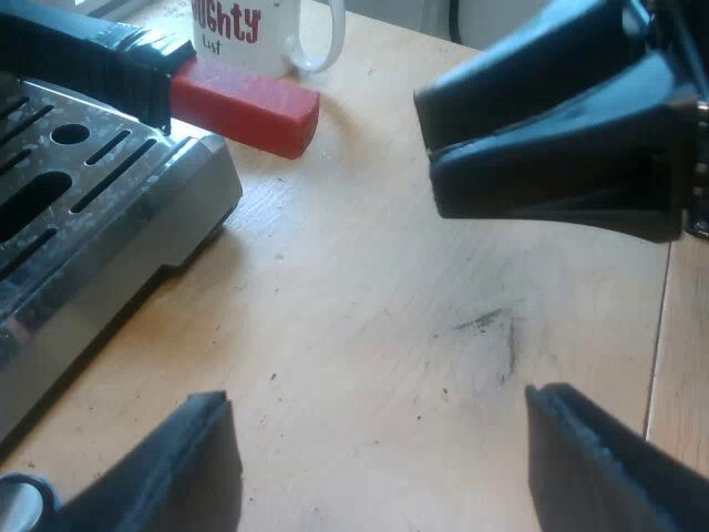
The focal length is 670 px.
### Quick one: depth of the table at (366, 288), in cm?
37.5

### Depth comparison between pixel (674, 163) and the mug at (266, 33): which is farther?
mug at (266, 33)

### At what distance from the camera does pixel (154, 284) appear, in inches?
14.1

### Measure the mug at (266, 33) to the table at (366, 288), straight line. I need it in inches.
8.9

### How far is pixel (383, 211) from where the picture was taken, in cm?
42.4

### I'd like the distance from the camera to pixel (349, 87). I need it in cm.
52.5

